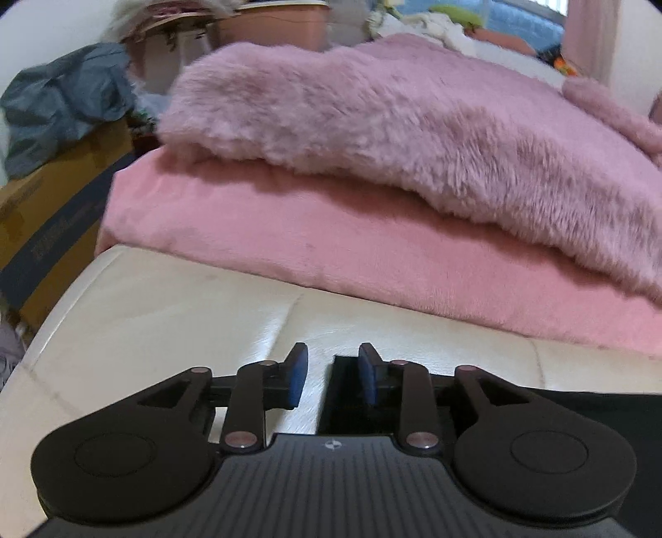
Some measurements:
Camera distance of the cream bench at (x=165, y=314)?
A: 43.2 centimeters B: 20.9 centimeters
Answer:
B
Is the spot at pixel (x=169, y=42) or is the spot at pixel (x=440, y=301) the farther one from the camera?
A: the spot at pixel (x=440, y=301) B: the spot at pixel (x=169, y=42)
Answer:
B
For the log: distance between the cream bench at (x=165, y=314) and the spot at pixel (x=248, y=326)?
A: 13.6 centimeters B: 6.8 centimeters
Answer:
B
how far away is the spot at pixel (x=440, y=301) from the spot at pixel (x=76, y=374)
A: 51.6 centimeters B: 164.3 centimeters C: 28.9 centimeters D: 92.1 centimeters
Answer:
C
